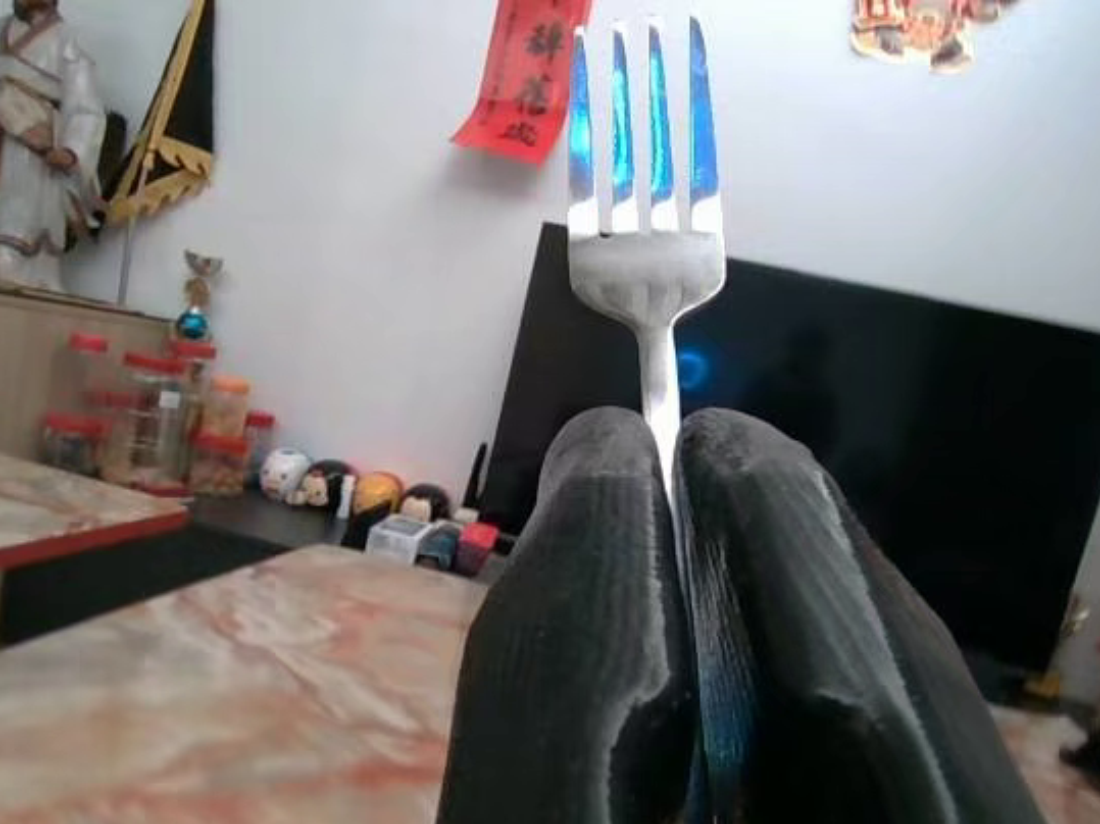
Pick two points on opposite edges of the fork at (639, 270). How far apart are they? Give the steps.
Real size ≈ 2.2 cm
Opposite edges: (572, 276), (725, 264)
Apparent size = √((725 − 572)² + (276 − 264)²) = 153 px
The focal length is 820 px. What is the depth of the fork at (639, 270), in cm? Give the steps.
Depth = focal length × real size ÷ apparent size = 820 × 2.2 ÷ 153 = 11.8 cm
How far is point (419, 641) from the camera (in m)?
0.64
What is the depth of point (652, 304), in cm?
11.7
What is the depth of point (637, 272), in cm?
11.7
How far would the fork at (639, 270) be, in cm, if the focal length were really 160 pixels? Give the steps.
Depth = focal length × real size ÷ apparent size = 160 × 2.2 ÷ 153 = 2.3 cm
